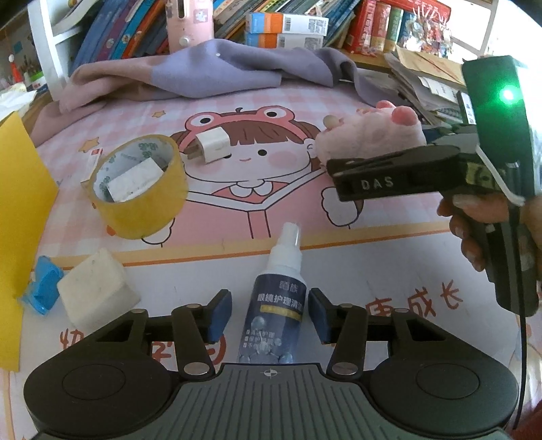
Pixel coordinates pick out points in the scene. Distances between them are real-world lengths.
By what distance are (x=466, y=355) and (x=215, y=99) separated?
0.386 metres

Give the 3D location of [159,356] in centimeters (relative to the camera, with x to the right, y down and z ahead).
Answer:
(-7.5, 8.1, 14.0)

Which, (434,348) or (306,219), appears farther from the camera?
(306,219)

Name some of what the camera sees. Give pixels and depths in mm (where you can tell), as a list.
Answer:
- white charger plug (212, 145): 229 mm
- yellow sheet (20, 217)
- small spray bottle (275, 298): 138 mm
- blue clip (44, 288)
- white block (98, 288): 135 mm

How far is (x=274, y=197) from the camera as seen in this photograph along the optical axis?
22.2 cm

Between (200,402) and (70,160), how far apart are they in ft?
1.154

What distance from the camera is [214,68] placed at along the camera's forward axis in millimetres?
299

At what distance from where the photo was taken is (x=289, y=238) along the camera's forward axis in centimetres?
17.6

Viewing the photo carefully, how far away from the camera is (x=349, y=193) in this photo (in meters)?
0.161

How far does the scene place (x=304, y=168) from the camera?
0.810 feet

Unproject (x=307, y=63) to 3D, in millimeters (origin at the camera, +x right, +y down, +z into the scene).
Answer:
(57, -276, 339)

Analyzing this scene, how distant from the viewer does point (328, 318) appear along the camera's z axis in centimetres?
10.1

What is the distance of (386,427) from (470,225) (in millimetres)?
171

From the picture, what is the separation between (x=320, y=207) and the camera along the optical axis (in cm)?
21.9

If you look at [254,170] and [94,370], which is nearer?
[94,370]

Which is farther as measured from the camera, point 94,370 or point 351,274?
point 351,274

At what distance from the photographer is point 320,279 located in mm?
181

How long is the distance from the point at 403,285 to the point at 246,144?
0.211 meters
